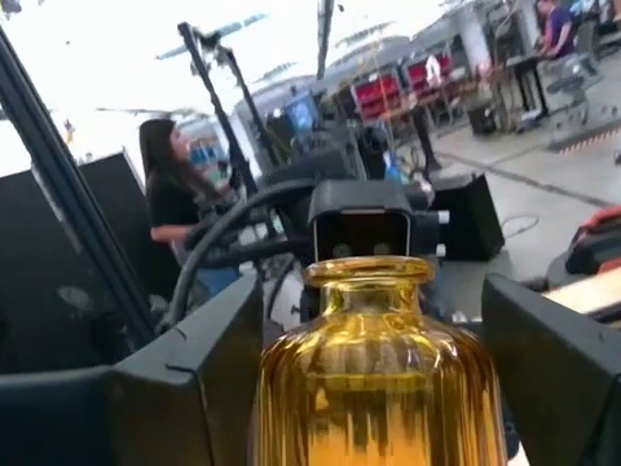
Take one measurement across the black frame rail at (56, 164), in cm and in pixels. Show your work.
True span ~ 4.8 cm
Opposite edges: (36, 176), (71, 157)
Span in the image = sqrt((71 - 36)**2 + (176 - 157)**2) = 40 px
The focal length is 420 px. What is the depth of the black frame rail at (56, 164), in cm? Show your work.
Distance = focal length * true span / span in the image = 420 * 4.8 / 40 = 50.4 cm
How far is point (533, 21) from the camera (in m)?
4.59
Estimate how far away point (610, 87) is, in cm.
442.9
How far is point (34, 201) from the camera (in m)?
2.48
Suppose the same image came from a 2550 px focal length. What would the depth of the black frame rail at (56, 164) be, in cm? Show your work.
Distance = focal length * true span / span in the image = 2550 * 4.8 / 40 = 306.0 cm
